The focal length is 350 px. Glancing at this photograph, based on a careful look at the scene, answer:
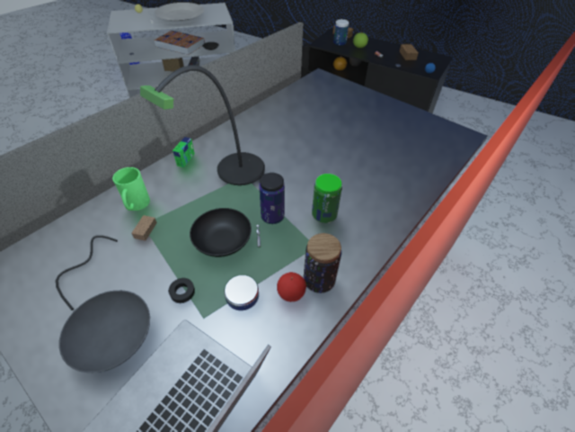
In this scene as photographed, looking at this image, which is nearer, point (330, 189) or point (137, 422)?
point (137, 422)

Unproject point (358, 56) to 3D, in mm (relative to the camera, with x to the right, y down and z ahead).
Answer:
(357, -796, 1758)

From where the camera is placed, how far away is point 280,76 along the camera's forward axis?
5.624ft

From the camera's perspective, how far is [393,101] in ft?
5.014

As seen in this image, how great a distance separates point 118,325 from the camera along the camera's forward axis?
32.82 inches

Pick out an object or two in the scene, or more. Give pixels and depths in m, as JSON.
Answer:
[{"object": "bowl", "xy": [104, 331], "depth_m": 0.823}, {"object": "jar", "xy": [272, 198], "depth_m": 0.963}, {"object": "box", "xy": [183, 152], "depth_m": 1.193}]

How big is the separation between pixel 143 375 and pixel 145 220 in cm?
43.6

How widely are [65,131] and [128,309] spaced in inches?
23.43

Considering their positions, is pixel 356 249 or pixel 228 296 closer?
pixel 228 296

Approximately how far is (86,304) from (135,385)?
22.9cm

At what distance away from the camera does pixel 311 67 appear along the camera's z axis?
1953 millimetres

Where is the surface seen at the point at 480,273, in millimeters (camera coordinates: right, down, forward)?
(938, 278, 1715)

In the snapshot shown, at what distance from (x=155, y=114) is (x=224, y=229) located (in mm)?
554

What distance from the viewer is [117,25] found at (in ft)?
5.846

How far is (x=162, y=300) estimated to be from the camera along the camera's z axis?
2.897 ft

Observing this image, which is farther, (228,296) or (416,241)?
(228,296)

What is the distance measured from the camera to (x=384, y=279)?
0.469 metres

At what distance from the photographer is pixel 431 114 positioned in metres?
1.462
